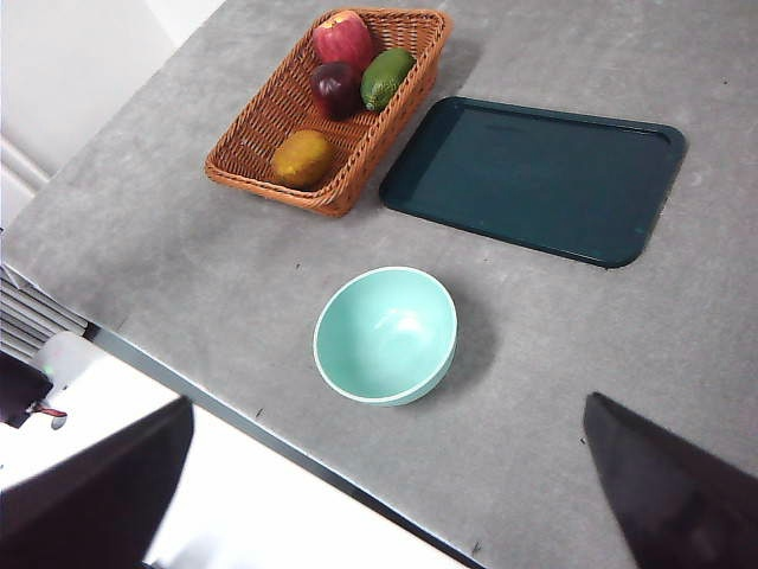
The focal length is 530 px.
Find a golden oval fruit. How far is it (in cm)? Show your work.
Location: (302, 158)
Opposite edges: (283, 141), (320, 178)
Size in pixels = √((320 − 283)² + (178 − 141)²) = 52 px
Real size ≈ 5.8 cm
Distance from the camera = focal length × real size / size in pixels = 530 × 5.8 / 52 = 59.1 cm
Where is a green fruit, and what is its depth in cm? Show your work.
Location: (387, 77)
Opposite edges: (364, 106), (403, 47)
Size in pixels = √((403 − 364)² + (106 − 47)²) = 71 px
Real size ≈ 7.7 cm
Distance from the camera = focal length × real size / size in pixels = 530 × 7.7 / 71 = 57.5 cm
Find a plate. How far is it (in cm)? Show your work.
Location: (533, 178)
Opposite edges: (409, 140), (664, 203)
Size in pixels = √((664 − 409)² + (203 − 140)²) = 263 px
Real size ≈ 27.0 cm
Distance from the camera = focal length × real size / size in pixels = 530 × 27.0 / 263 = 54.4 cm
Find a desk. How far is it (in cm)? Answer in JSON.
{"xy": [203, 254], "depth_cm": 61.1}
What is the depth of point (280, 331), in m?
0.52
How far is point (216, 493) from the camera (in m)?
0.46
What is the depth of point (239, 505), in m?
0.44
